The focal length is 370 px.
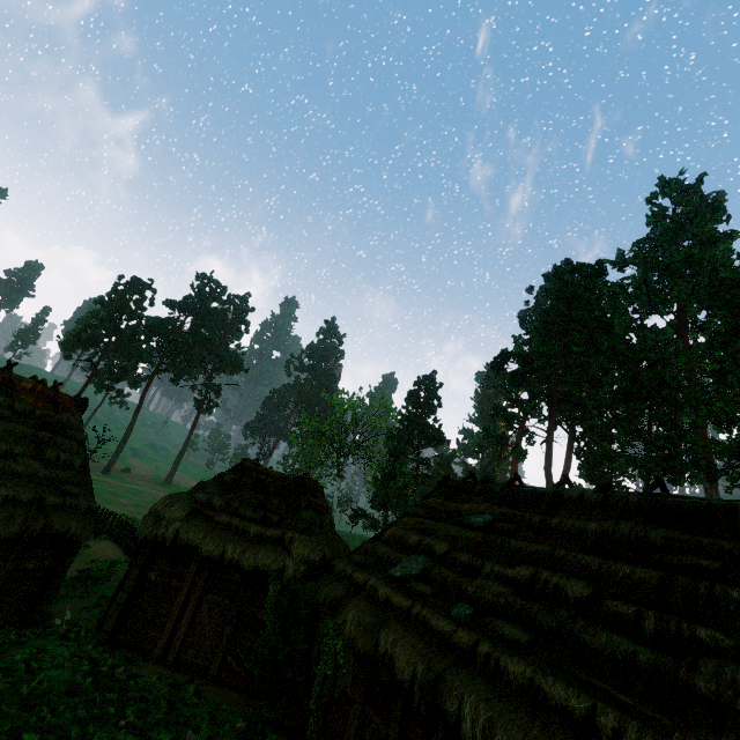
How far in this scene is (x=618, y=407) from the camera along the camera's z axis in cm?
3456

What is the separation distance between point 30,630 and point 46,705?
5.41 meters

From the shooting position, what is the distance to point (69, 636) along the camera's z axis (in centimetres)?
1134

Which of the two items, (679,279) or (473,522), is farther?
(679,279)

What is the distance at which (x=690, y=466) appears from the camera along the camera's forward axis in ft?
88.4

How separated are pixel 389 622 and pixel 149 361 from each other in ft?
197

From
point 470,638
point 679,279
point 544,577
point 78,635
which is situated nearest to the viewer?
point 470,638

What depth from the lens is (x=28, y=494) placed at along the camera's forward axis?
12359 mm

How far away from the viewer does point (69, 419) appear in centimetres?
1591

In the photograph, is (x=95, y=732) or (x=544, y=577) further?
(x=95, y=732)

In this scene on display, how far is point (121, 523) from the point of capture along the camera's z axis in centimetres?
2283

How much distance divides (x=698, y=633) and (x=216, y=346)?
66.8m

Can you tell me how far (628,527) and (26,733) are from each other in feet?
43.0

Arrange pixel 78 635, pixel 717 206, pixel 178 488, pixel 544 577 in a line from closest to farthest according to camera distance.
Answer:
pixel 544 577, pixel 78 635, pixel 717 206, pixel 178 488

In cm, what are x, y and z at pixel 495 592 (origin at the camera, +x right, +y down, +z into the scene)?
(254, 450, 748)

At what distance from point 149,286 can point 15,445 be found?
5762cm

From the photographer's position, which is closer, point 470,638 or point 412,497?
point 470,638

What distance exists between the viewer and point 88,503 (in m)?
14.4

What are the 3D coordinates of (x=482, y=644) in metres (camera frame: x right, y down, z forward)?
(1.93, 4.69, 6.32)

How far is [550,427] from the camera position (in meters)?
35.3

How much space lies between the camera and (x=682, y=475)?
1078 inches

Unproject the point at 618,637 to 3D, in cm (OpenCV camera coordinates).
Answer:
(366, 395, 546)

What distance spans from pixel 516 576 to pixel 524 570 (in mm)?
206
